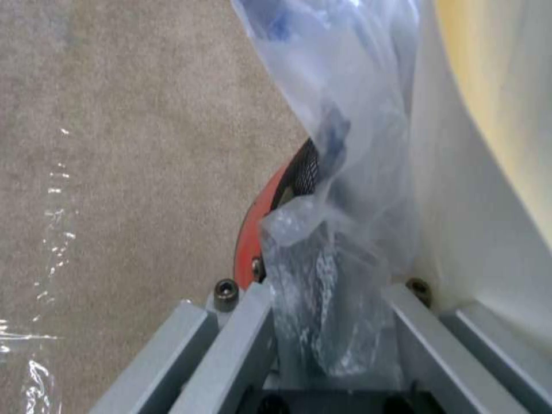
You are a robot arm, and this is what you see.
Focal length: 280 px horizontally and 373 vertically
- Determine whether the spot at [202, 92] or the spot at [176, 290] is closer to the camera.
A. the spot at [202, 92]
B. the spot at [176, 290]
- B.
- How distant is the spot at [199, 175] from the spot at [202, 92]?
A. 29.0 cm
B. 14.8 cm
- B.
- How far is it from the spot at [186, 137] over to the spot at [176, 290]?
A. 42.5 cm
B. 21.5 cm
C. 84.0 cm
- B.
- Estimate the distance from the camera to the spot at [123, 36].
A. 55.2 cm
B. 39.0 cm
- A.
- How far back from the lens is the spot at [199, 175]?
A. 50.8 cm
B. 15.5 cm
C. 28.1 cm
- A.
